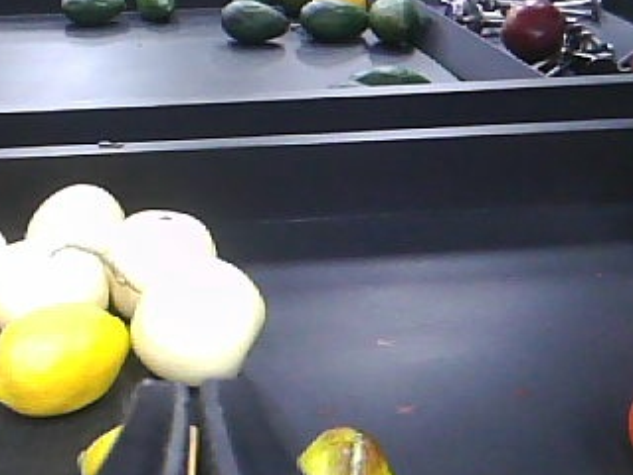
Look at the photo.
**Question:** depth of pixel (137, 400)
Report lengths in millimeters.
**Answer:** Looks like 106 mm.

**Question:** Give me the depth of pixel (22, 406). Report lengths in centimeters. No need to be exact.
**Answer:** Depth: 56 cm.

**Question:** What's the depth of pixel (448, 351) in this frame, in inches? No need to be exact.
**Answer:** It's roughly 27 in from the lens.

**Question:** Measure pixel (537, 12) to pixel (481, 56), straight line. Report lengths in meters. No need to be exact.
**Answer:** 0.13 m or so.

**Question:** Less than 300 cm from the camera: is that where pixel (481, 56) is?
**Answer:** yes

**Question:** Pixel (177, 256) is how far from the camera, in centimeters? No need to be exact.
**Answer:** Roughly 65 cm from the viewpoint.

